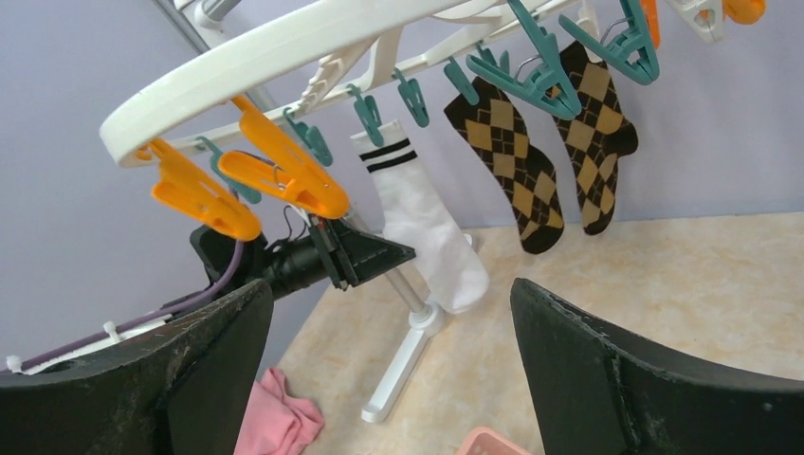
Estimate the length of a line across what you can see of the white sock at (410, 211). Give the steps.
Physical span ≈ 26.7 cm
Opposite edges: (363, 132), (467, 308)
Span in pixels = √((467 - 363)² + (308 - 132)²) = 204 px
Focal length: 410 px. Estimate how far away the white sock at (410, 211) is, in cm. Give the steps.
Depth = focal length × physical span / span in pixels = 410 × 26.7 / 204 = 53.7 cm
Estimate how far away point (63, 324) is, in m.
0.635
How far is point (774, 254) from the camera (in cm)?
48.7
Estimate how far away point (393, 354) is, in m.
0.695
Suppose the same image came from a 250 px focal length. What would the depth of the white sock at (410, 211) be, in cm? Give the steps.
Depth = focal length × physical span / span in pixels = 250 × 26.7 / 204 = 32.7 cm
